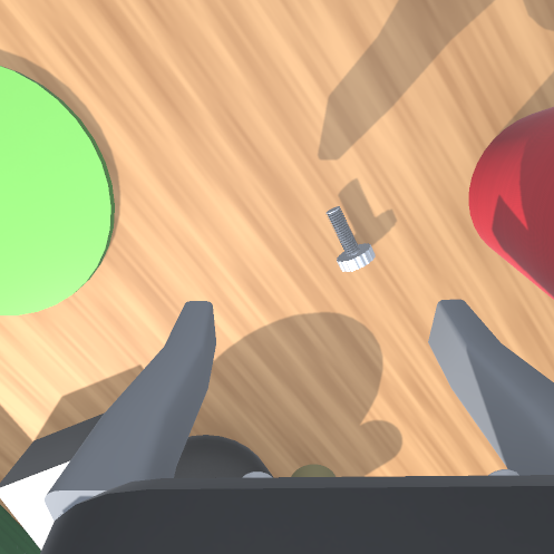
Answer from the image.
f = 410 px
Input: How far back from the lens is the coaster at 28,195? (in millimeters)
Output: 154 millimeters
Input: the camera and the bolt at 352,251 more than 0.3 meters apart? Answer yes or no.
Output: No
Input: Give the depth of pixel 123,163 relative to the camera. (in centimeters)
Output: 15.4 centimeters
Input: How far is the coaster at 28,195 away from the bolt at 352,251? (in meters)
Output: 0.125 meters
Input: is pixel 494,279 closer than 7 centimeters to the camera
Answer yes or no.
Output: No
